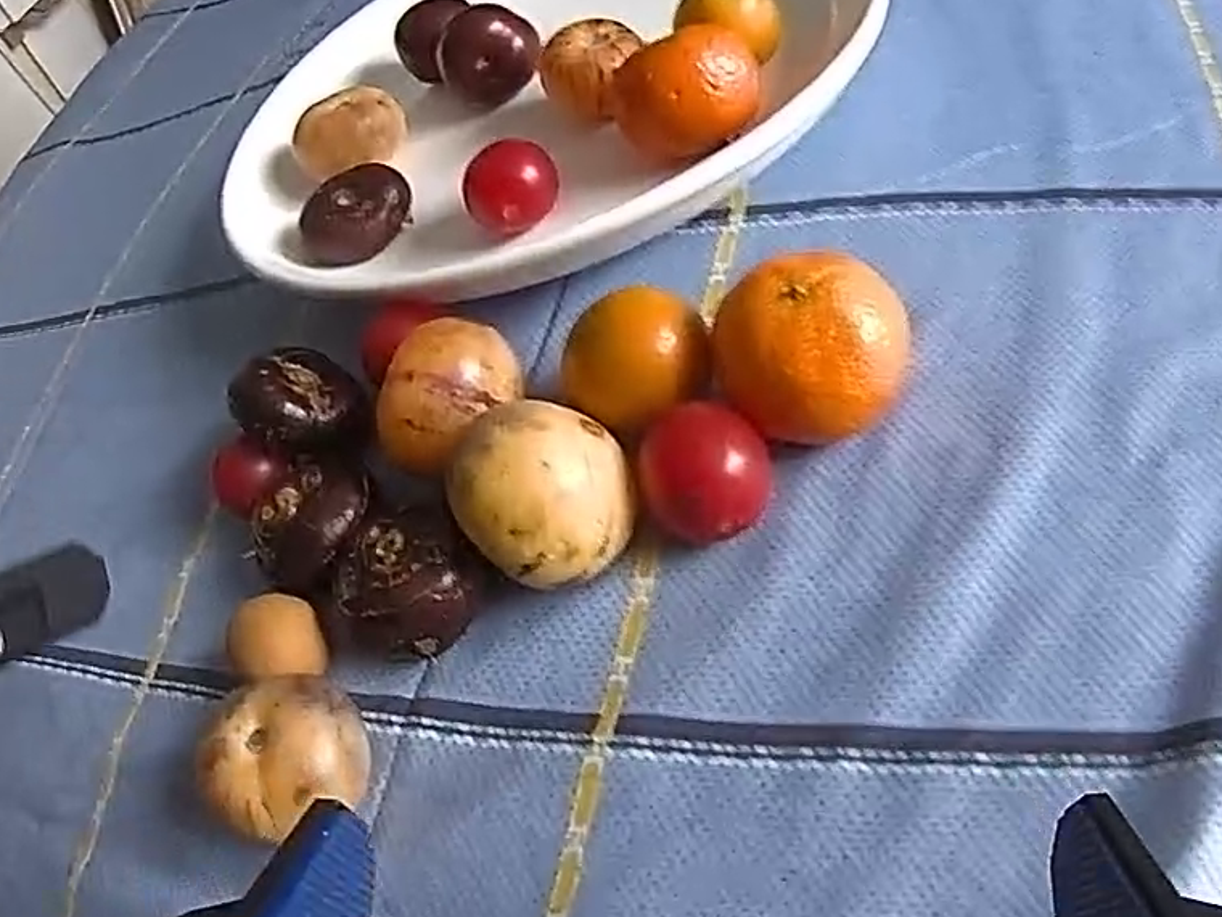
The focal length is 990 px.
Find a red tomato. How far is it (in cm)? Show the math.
Position in the image: (706, 468)
Edge pixels: (683, 404), (727, 537)
Size in pixels = √((727 - 683)² + (537 - 404)²) = 140 px
Actual size ≈ 3.1 cm
Distance = focal length · actual size / size in pixels = 990 · 3.1 / 140 = 21.9 cm
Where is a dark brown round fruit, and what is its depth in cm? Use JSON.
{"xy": [349, 214], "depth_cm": 30.2}
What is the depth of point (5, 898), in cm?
24.0
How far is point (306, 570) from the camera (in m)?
0.247
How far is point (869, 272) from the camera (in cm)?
22.3
